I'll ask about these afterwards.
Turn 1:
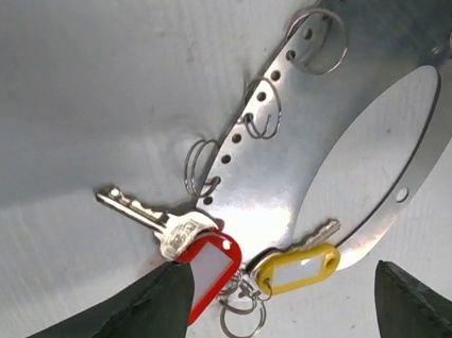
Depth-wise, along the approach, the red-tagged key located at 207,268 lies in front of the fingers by 1.2 inches.
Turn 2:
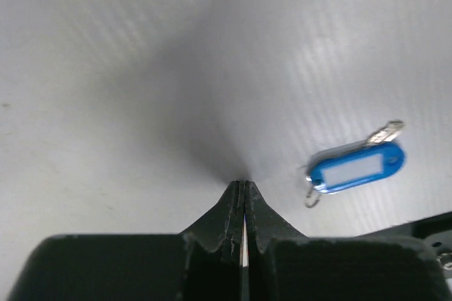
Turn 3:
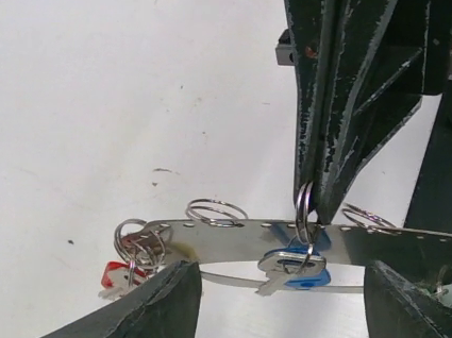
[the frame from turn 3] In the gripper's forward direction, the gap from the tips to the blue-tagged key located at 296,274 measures 0.7 inches.
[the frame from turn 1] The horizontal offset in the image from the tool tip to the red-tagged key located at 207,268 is 1.3 inches to the left.
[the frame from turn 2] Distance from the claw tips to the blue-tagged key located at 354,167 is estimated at 2.3 inches.
